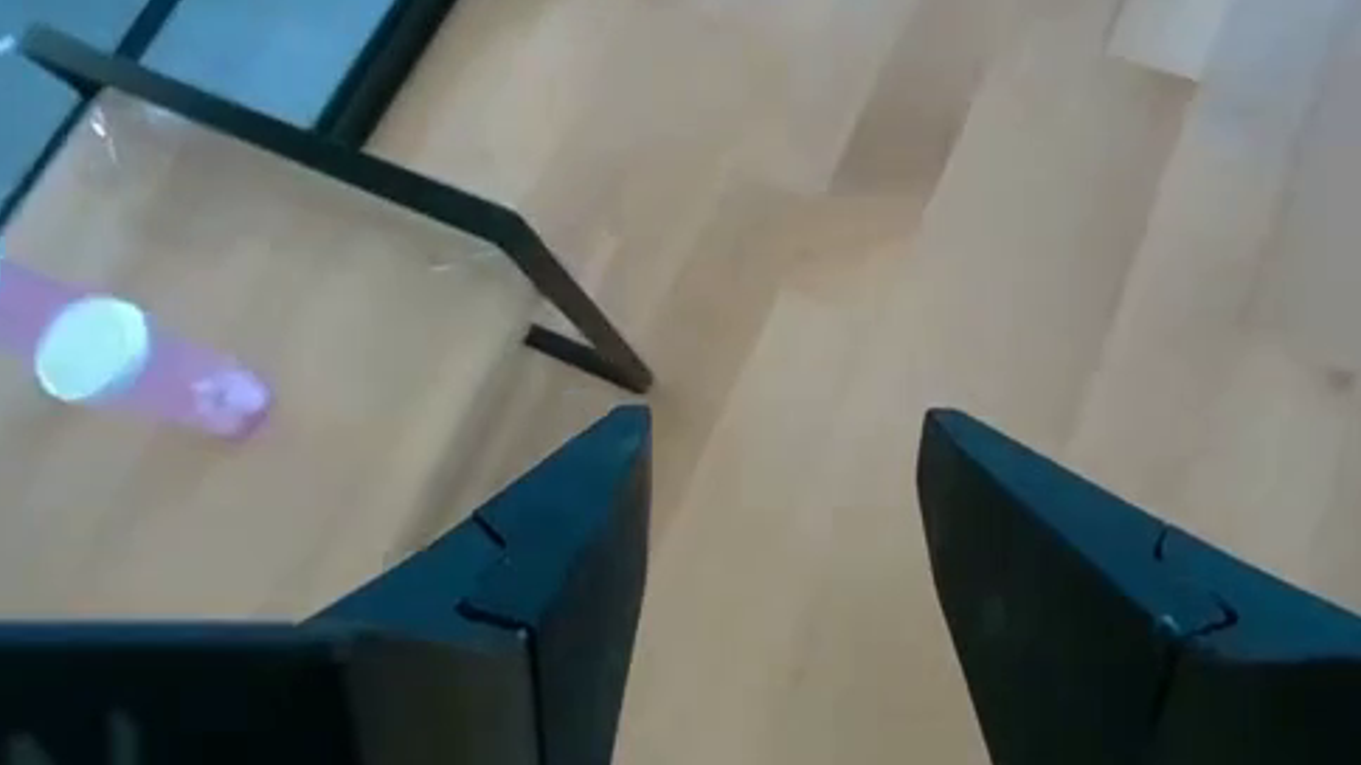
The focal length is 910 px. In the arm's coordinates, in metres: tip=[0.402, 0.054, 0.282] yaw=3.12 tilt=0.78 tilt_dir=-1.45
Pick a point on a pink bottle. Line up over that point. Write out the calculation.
Pink bottle: pixel (113, 364)
Where the gripper would land: (832, 637)
Gap right in the image ≈ -0.171 m
Gap up in the image ≈ 0.051 m
Image right, in the arm's axes = (cos(yaw), sin(yaw)) = (cos(3.12), sin(3.12)) = (-1.000, 0.022)
Image up, in the arm's axes = (-sin(yaw), cos(yaw)) = (-0.022, -1.000)
Move = gap right · image right + gap up · image up = -0.171 · (-1.000, 0.022) + 0.051 · (-0.022, -1.000) = (0.170, -0.055) m
New position = tip + move = (0.402, 0.054) + (0.170, -0.055) = (0.572, -0.001) m
Length of the move = √(0.170² + (-0.055)²) = 0.179 m
Lined up before moving (within 0.02 m)? 0.179 ≥ 0.02, so no
